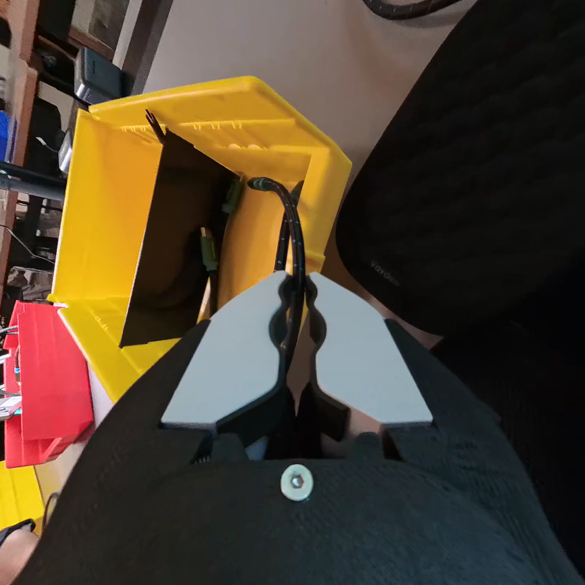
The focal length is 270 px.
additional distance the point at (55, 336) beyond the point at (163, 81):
192 mm
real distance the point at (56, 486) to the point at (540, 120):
1077 mm
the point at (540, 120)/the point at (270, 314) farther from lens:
The point at (540, 120)
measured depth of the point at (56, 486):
698 mm
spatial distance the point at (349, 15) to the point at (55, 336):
744 mm
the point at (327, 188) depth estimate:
166 mm
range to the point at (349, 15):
212 mm
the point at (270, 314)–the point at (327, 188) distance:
104 mm
